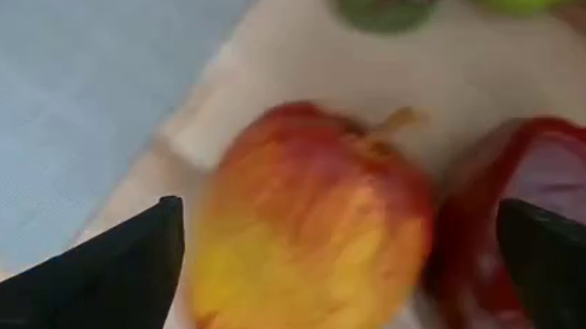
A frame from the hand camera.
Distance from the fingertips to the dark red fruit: 8 centimeters.
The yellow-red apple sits 2 centimeters from the gripper's fingertips.
